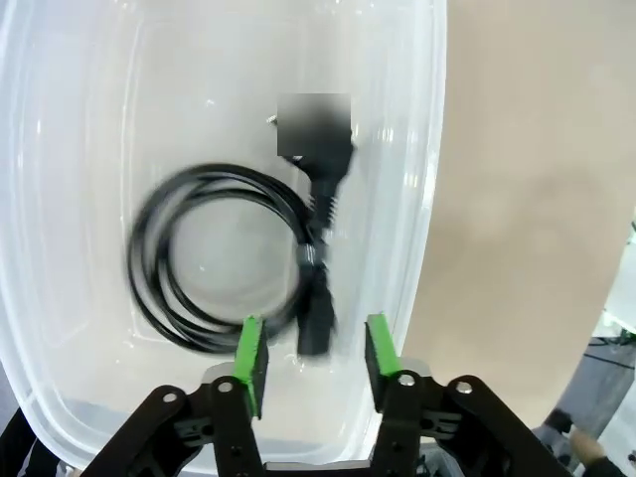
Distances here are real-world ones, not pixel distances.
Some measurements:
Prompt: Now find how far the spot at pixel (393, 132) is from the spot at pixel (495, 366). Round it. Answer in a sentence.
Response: I'd say 28 cm.

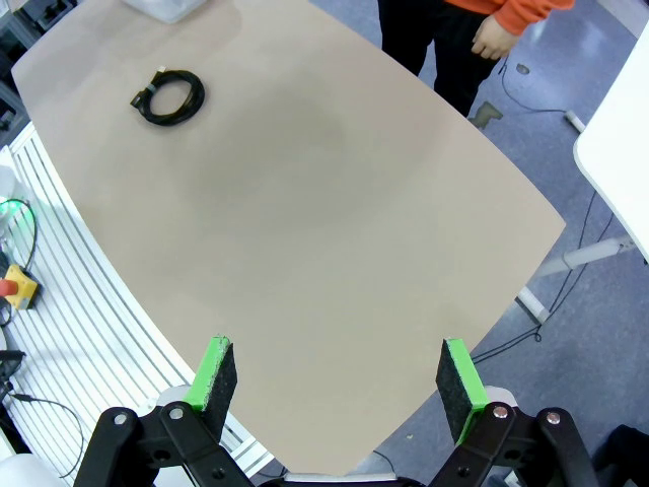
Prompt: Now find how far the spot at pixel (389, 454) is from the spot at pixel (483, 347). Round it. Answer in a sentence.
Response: I'd say 58 cm.

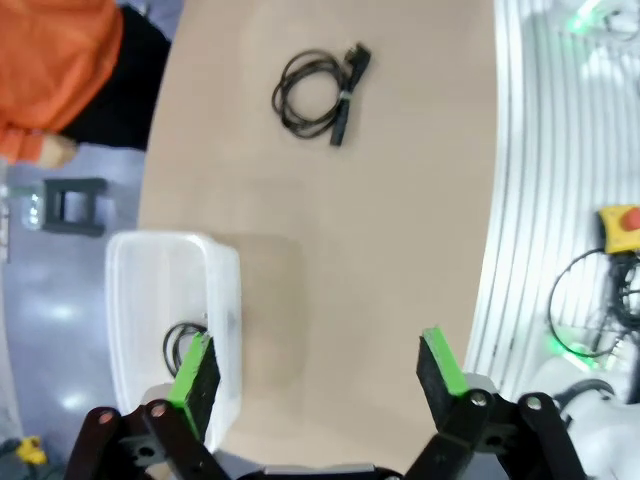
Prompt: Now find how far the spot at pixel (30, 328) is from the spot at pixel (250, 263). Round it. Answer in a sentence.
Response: I'd say 277 cm.

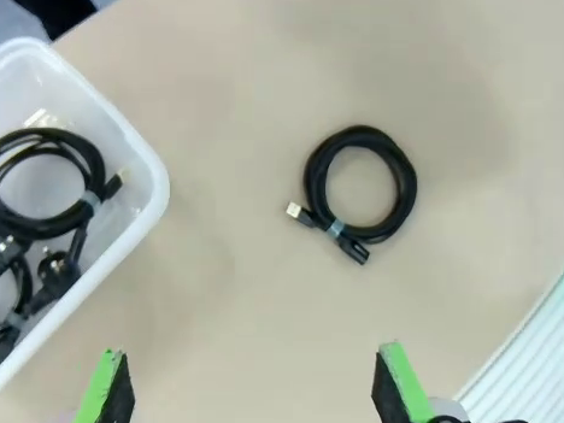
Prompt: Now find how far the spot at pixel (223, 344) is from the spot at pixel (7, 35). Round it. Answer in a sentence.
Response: I'd say 151 cm.

